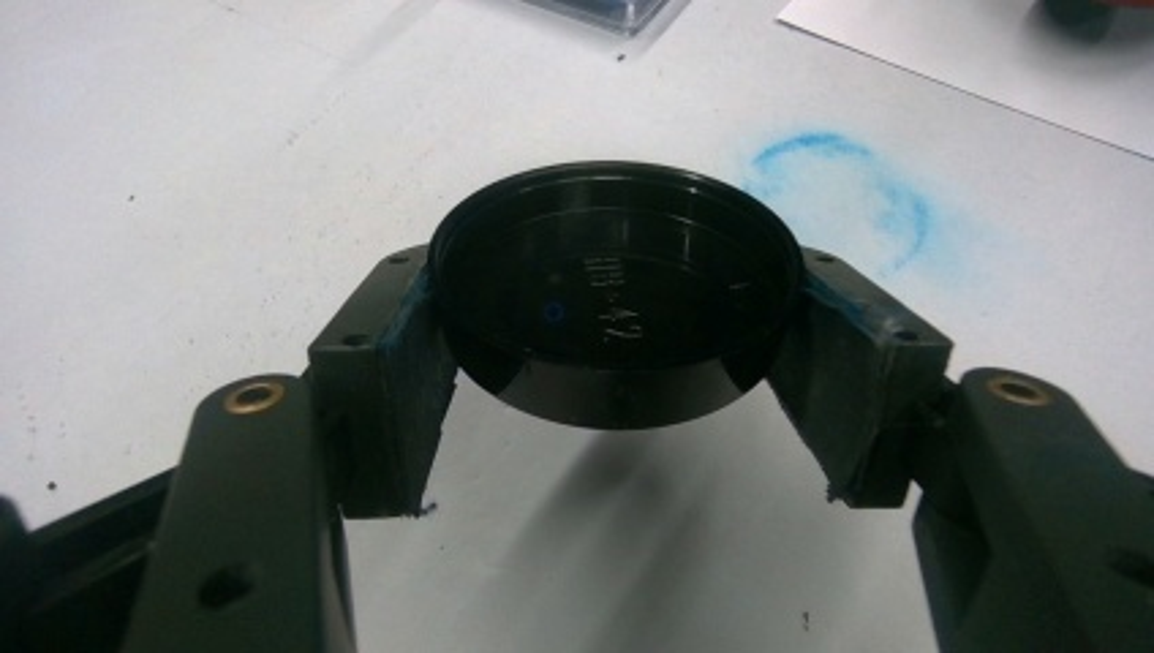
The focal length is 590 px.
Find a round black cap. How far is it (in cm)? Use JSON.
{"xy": [616, 289], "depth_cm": 9.7}
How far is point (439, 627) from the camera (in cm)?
12.2
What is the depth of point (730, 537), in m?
0.122
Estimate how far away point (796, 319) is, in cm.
8.4
